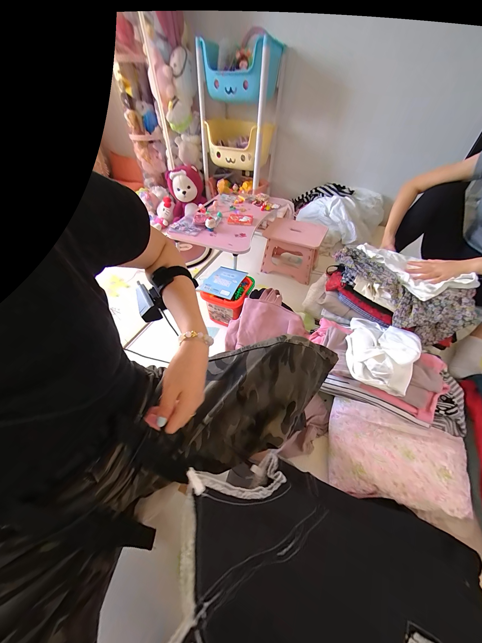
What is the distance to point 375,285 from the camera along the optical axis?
2.345ft

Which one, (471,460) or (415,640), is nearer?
(415,640)

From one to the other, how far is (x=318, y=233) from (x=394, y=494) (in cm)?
96.9

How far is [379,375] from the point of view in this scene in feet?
1.775

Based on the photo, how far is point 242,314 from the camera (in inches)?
29.28

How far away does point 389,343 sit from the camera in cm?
65.7

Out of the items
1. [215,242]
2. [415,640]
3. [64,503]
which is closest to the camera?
[64,503]

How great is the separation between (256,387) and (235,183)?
1.574 metres

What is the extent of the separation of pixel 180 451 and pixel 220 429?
7.7cm

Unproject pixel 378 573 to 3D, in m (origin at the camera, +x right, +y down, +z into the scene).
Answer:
(0.245, 0.448, 0.390)

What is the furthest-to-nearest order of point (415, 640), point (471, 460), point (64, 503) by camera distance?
point (471, 460), point (415, 640), point (64, 503)

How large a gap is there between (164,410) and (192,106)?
1.761 m

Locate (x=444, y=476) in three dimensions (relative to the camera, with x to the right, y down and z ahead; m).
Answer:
(0.475, 0.361, 0.510)

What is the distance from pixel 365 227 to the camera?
1309 mm

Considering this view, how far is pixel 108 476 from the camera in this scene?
30.1 cm

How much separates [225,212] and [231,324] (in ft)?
2.162

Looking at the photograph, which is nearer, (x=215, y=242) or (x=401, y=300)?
(x=401, y=300)

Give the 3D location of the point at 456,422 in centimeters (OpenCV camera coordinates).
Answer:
(56.4, 26.5, 57.2)

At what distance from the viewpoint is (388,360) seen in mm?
532

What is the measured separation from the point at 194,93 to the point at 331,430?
5.961 feet

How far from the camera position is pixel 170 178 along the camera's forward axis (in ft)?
4.602

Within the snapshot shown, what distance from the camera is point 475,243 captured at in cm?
87.5

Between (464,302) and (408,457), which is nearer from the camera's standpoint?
(408,457)
